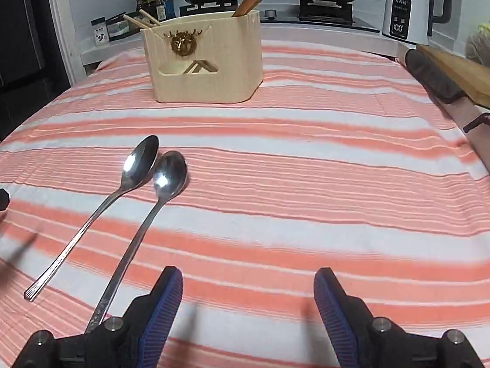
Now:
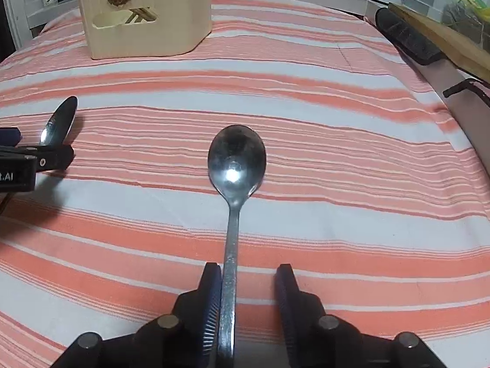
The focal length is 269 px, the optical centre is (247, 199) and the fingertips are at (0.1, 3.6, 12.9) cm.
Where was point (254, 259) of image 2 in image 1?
[310, 266]
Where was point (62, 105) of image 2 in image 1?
[144, 142]
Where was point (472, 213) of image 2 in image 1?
[486, 230]
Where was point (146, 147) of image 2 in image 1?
[221, 182]
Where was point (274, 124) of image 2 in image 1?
[324, 164]
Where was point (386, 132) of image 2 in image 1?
[415, 167]
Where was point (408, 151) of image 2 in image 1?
[433, 182]
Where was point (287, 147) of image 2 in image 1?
[335, 183]
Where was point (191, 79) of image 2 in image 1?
[251, 126]
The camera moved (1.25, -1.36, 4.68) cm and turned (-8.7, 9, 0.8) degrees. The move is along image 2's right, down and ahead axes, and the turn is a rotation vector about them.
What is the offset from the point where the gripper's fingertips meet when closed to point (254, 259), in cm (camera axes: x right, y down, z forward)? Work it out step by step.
In image 1: (310, 266)
Lens distortion: small
With the camera's turn undone = (310, 266) rotated by (8.7, -9, -0.8) degrees = (266, 222)
Shift in y = 222 − 259 = -37 px
Pixels from centre = 222 − 199 = 23 px
Depth = (focal length × move down − pixels from centre × move ahead) ÷ shift = (269 × (-1.36) − 23 × 4.68) ÷ (-37) = (-365.84 − 107.64) ÷ (-37) = -473.48 ÷ (-37) = 12.8 cm
Right of the camera = (x − centre x) × depth ÷ focal length = (254 − 247) × 12.8 ÷ 269 = 0.3 cm
Down from the camera = (y − centre y) × depth ÷ focal length = (259 − 199) × 12.8 ÷ 269 = 2.9 cm
Offset = (right, down, depth) − fingertips = (0.3, 2.9, 12.8) − (0.1, 3.6, 12.9) = (0.2, -0.7, -0.1) cm
Would closing now pinch that exact spot? yes
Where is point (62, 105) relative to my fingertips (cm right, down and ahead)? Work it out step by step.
In image 1: (144, 142)
Lens distortion: too large to triangulate
Depth ≈ 17.7 cm
Right of the camera ≈ -15.5 cm
Down from the camera ≈ -7.9 cm
Offset = (right, down, depth) − fingertips = (-15.5, -7.9, 17.7) − (0.1, 3.6, 12.9) = (-15.6, -11.5, 4.8) cm
Would closing now pinch that exact spot? no
